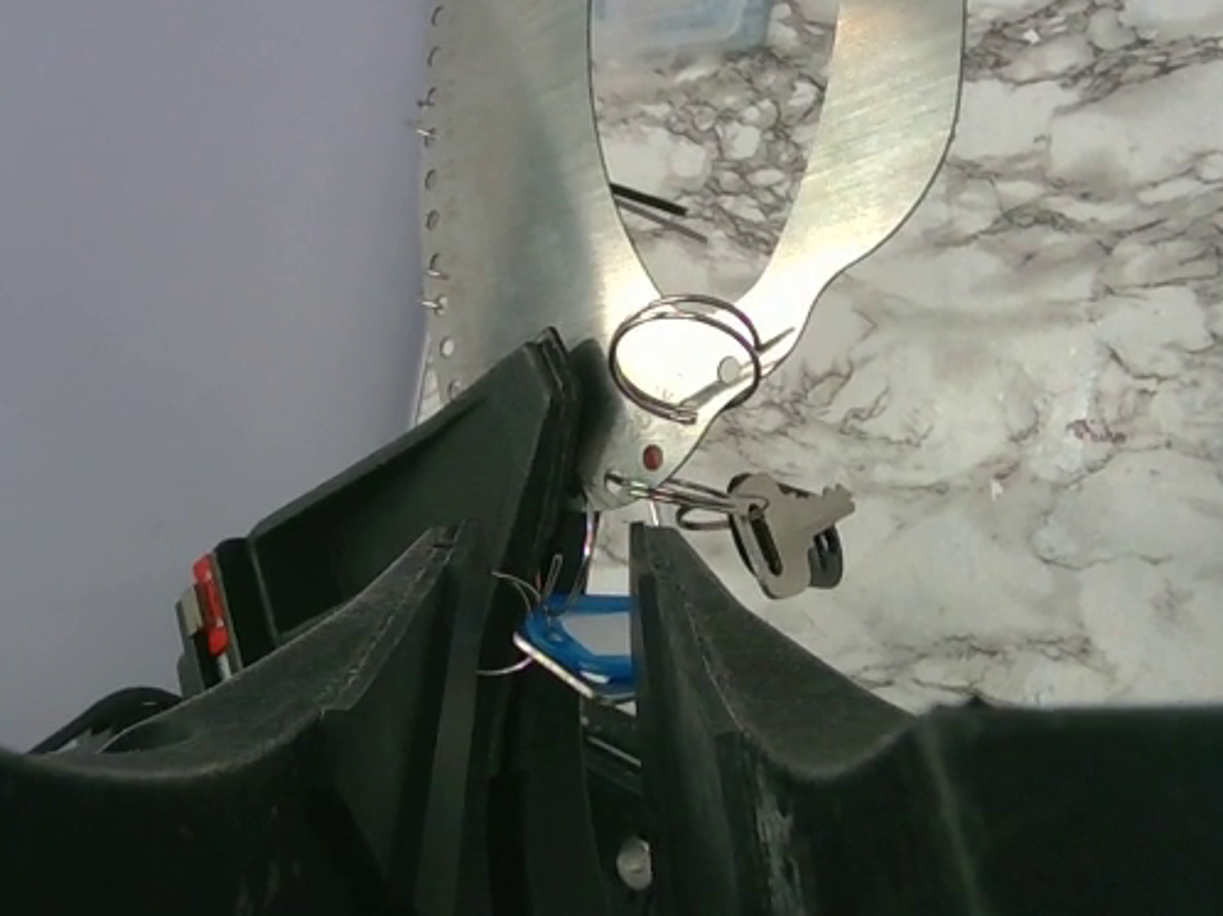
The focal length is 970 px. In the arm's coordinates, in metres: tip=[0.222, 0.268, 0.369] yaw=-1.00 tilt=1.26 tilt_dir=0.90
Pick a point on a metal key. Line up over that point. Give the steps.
Metal key: at (787, 536)
Where the gripper would land: (1202, 622)
Gap right in the picture ≈ 0.018 m, ignoring height (the point only appears left of the landing spot because of the viewpoint)
Gap up in the picture ≈ 0.004 m
Picture right, in the arm's axes = (cos(yaw), sin(yaw)) = (cos(-1.00), sin(-1.00)) = (0.540, -0.841)
Picture up, in the arm's axes = (-sin(yaw), cos(yaw)) = (0.841, 0.540)
Move = gap right × picture right + gap up × picture up = 0.018 × (0.540, -0.841) + 0.004 × (0.841, 0.540) = (0.013, -0.013) m
Goal = tip + move = (0.222, 0.268) + (0.013, -0.013) = (0.235, 0.255) m
Length of the move = √(0.013² + (-0.013)²) = 0.018 m
Lined up to begin with (within 0.02 m)? 0.018 < 0.02, so yes
